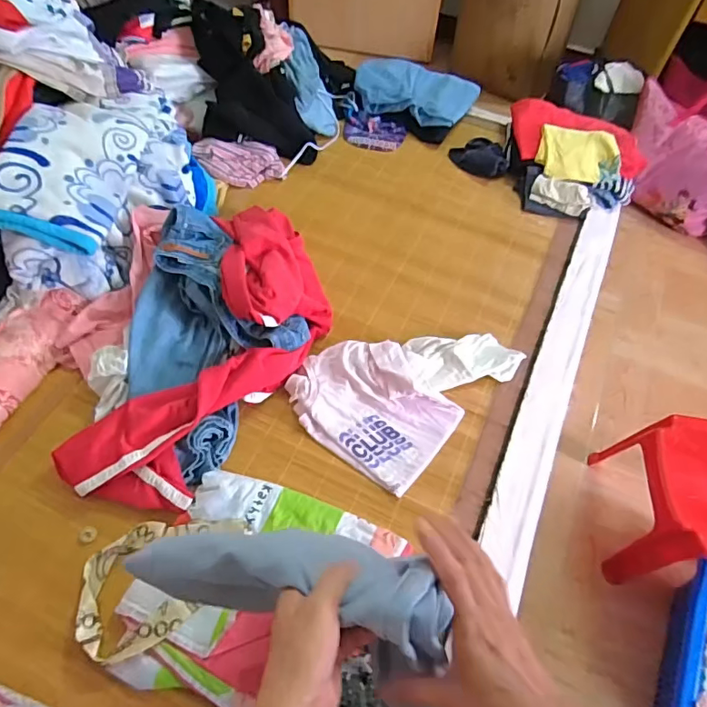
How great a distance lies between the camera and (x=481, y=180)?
3.999ft

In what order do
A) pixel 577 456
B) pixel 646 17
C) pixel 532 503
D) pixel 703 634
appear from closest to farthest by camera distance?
1. pixel 532 503
2. pixel 703 634
3. pixel 577 456
4. pixel 646 17

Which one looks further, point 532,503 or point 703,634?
point 703,634

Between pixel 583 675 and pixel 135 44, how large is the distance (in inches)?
70.64

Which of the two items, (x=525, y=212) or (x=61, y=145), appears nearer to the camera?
(x=61, y=145)

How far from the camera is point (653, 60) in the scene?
1.886 metres

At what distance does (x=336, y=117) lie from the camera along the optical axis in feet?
4.294

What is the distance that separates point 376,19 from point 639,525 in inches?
92.38

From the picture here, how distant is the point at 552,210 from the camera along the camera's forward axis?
1.165 metres

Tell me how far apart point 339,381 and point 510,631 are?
22.57 inches

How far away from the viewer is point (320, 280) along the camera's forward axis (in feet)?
3.456

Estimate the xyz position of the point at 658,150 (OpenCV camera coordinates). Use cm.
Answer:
(108.5, -72.2, 180.3)

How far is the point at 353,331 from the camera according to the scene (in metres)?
0.989

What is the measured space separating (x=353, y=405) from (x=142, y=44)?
986 mm

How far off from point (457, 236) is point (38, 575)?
0.982 meters

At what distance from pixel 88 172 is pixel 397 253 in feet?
2.021

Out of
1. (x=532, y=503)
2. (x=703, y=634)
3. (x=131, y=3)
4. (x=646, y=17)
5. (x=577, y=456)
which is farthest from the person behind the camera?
(x=646, y=17)

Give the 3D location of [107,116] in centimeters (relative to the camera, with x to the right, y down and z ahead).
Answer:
(-46.6, -44.9, 96.1)

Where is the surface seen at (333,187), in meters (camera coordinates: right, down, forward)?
(-0.046, -0.392, 1.198)

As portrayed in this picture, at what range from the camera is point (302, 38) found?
1283 millimetres

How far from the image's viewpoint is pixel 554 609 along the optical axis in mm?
1256

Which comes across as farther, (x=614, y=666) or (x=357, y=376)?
(x=614, y=666)

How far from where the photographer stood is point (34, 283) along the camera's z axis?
88.4 centimetres
